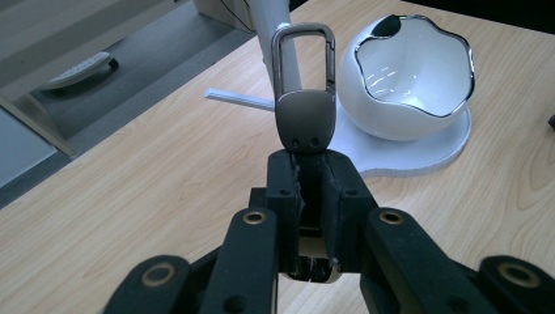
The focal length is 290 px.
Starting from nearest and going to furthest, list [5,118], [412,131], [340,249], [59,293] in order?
[340,249] → [412,131] → [59,293] → [5,118]

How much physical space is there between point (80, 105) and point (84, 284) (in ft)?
5.41

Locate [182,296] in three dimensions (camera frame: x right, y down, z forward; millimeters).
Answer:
(-18, 26, 54)

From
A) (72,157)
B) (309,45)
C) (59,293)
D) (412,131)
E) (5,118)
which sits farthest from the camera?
(72,157)

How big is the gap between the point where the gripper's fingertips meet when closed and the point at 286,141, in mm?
15

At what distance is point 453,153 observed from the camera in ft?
0.97

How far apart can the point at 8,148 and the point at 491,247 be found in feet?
5.26

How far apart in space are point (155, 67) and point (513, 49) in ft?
5.65

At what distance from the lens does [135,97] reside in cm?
155.2

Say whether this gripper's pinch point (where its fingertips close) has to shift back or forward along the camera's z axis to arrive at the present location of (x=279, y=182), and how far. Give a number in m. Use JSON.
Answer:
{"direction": "back", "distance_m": 0.026}

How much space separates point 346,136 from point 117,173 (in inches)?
11.93

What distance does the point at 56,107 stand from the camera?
1.62 m

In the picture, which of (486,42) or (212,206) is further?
(486,42)

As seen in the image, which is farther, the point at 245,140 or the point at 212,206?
the point at 245,140

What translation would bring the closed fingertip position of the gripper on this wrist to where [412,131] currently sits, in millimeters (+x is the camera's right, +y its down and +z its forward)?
(119, -32, 155)

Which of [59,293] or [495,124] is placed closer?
[59,293]

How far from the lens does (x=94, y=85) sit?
169.3 cm

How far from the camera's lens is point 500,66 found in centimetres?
37.5

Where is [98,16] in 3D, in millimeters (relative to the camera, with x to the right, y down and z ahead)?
(-735, -580, 1158)

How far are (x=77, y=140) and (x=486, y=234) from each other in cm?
167.3

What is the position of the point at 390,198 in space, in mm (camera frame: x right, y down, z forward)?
(117, 42, 292)

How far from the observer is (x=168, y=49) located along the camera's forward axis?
1.79m

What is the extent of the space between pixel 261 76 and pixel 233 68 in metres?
0.06

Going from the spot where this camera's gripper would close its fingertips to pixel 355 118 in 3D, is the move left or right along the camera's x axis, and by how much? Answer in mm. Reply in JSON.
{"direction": "right", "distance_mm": 70}

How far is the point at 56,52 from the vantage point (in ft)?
3.71

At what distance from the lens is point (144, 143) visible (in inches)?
15.98

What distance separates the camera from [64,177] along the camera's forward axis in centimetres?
39.2
